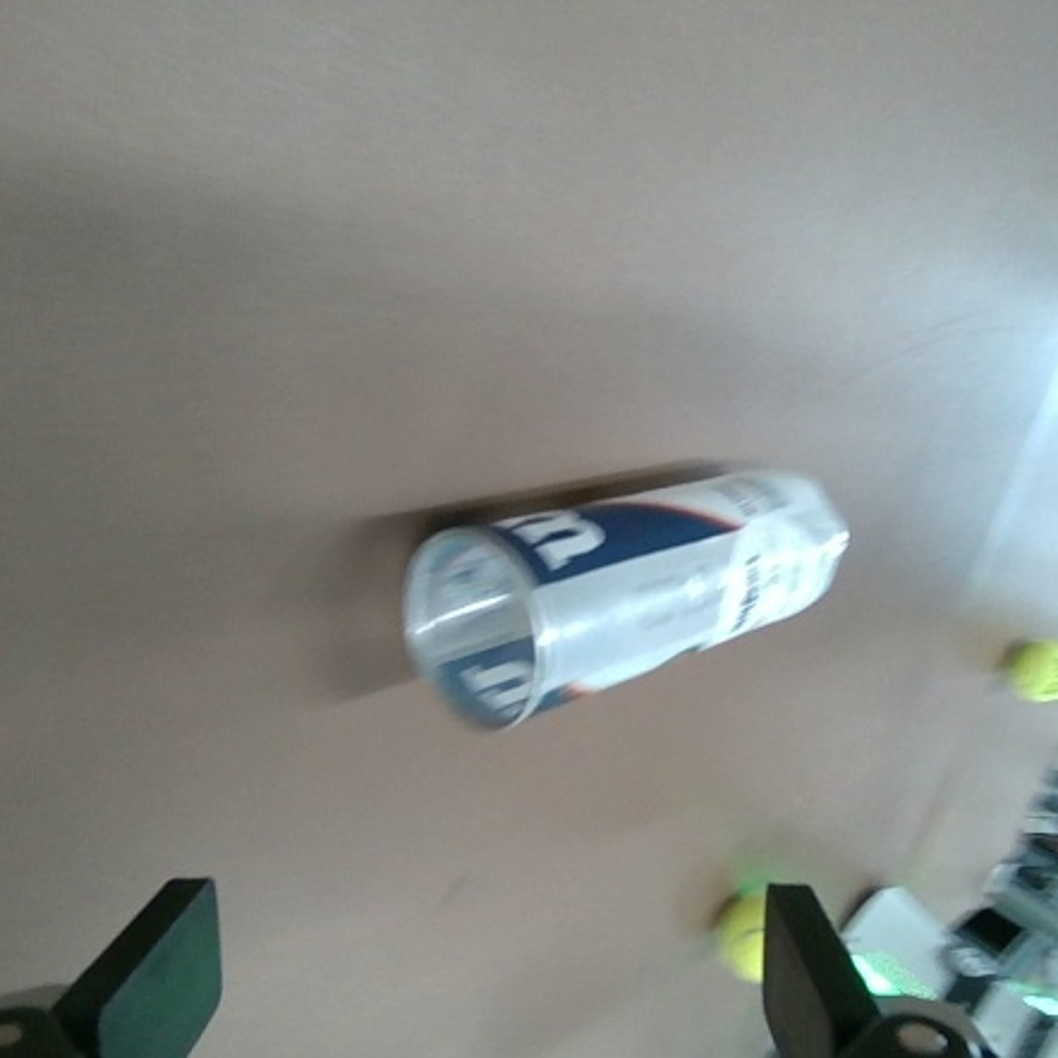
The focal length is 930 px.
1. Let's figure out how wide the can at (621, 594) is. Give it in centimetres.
6.9
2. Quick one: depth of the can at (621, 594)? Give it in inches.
13.5
